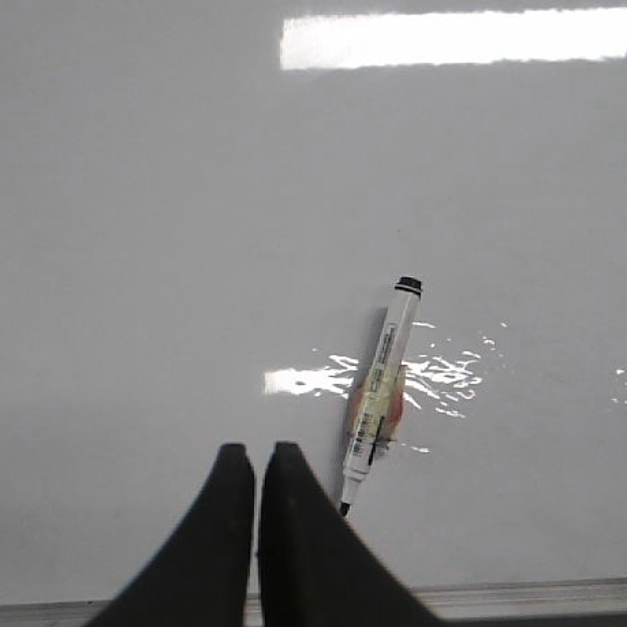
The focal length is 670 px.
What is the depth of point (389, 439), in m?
0.38
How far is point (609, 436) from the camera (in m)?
0.40
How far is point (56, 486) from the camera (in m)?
0.38
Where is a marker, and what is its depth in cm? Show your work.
Pixel: (377, 402)
Endpoints: (365, 477), (396, 284)
Size in pixels = √((396 - 365)² + (477 - 284)²) = 195 px
Real size ≈ 10.8 cm
Depth = focal length × real size / size in pixels = 670 × 10.8 / 195 = 37.1 cm
